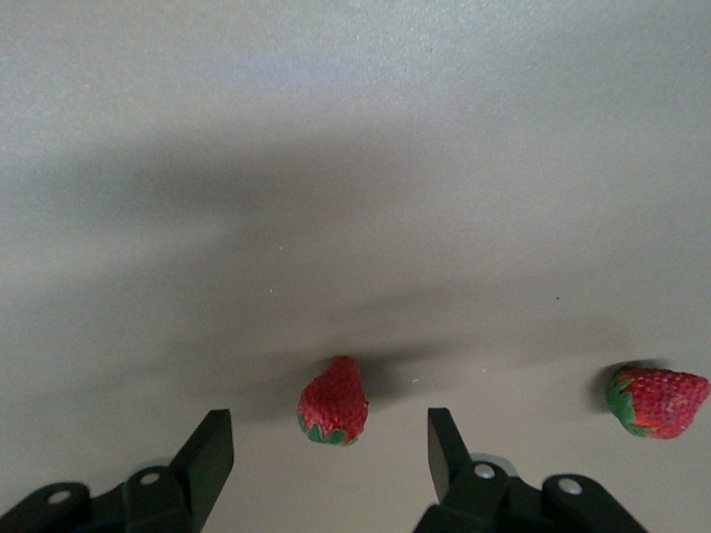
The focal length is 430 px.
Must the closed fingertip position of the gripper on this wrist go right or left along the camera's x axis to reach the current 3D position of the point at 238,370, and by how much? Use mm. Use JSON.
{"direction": "left", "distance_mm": 45}

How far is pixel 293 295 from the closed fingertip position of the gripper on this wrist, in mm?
54

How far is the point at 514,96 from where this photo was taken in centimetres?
15.4

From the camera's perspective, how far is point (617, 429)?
21.9 centimetres

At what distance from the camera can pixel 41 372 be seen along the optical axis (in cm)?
19.5

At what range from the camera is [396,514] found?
239 millimetres

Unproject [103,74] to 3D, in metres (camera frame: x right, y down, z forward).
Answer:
(-0.088, -0.067, 0.147)

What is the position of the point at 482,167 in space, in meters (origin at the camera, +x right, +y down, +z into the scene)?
(0.048, -0.039, 0.164)

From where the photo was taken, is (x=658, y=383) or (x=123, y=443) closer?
(x=658, y=383)

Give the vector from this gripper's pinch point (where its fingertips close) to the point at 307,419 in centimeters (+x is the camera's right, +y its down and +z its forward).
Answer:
(-1.0, 0.3, 1.3)

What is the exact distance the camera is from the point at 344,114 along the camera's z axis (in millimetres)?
155

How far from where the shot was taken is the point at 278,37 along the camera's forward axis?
5.69 inches

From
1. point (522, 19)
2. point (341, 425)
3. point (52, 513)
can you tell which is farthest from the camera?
point (341, 425)

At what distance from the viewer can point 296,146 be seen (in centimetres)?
15.9

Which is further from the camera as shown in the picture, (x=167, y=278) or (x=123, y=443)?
(x=123, y=443)

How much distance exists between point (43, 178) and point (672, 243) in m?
0.253

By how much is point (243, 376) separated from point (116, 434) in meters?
0.075

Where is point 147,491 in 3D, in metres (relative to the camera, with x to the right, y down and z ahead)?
(-0.052, 0.055, 0.105)

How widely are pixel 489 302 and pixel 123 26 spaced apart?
0.172 m

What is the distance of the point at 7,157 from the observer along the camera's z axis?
157 millimetres

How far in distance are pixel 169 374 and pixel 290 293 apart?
0.235 feet

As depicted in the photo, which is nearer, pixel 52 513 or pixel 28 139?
pixel 52 513

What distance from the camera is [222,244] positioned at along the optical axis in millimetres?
173

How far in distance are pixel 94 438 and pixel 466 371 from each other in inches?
7.30

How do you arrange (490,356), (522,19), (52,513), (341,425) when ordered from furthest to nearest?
1. (490,356)
2. (341,425)
3. (522,19)
4. (52,513)

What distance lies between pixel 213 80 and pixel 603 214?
0.518 feet

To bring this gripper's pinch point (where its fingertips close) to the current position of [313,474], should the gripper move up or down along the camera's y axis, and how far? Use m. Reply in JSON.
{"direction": "down", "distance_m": 0.049}
